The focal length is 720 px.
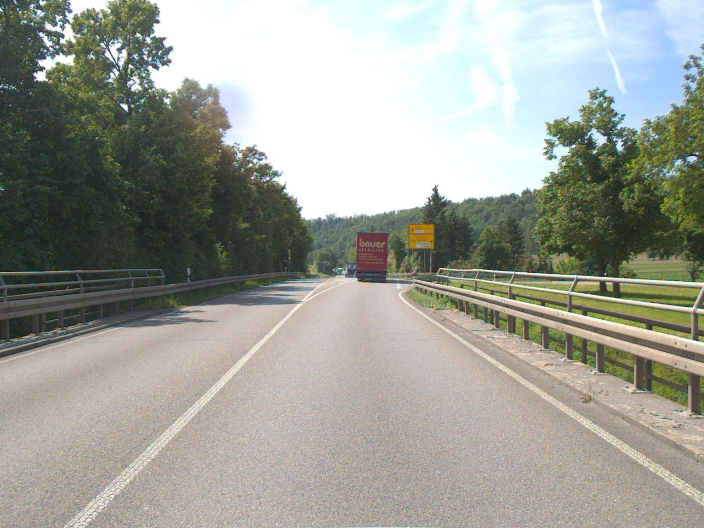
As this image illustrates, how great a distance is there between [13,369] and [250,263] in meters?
49.4

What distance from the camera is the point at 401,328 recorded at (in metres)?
17.2

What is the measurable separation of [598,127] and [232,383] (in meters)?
38.5

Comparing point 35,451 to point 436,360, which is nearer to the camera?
point 35,451

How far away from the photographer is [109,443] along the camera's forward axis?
6.17 metres

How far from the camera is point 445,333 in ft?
51.9

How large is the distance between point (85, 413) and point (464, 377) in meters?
4.83

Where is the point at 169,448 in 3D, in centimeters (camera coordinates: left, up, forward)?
(149, -144, 593)

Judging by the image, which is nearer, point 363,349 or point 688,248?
point 363,349

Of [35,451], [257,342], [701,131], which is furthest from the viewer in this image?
[701,131]

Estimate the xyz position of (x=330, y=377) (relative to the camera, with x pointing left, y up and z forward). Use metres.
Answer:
(0.29, -1.46, 9.74)

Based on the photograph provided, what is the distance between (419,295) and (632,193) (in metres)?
15.8

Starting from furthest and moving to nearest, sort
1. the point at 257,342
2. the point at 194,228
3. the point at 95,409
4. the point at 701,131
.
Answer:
the point at 194,228, the point at 701,131, the point at 257,342, the point at 95,409

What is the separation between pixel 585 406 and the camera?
785 centimetres

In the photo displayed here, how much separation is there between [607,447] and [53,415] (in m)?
5.32

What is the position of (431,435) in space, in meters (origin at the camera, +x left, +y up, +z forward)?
(-0.72, -1.47, 6.48)

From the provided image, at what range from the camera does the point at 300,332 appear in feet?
52.5

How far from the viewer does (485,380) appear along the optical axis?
9.58 m

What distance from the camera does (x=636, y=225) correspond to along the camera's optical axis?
4191 cm

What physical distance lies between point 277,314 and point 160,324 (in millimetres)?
3983

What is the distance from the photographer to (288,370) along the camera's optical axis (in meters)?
10.3

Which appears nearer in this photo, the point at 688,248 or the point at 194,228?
the point at 194,228

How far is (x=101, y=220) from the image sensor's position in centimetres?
2735
